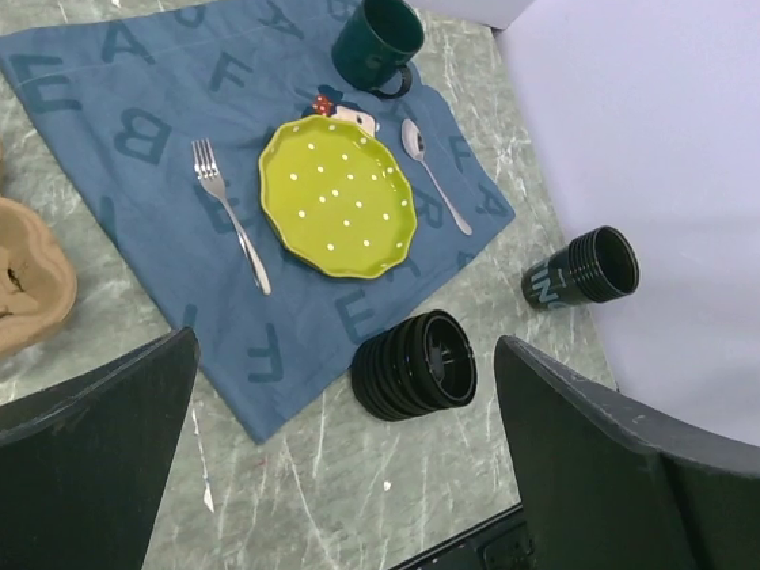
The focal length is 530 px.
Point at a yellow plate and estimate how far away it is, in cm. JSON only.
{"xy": [337, 204], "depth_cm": 59.7}
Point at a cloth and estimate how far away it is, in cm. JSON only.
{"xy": [120, 94], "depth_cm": 50.3}
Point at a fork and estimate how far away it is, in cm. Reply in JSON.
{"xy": [211, 179], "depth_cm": 52.8}
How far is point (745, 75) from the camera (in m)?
0.641
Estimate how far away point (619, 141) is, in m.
0.780
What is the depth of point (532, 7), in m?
0.872
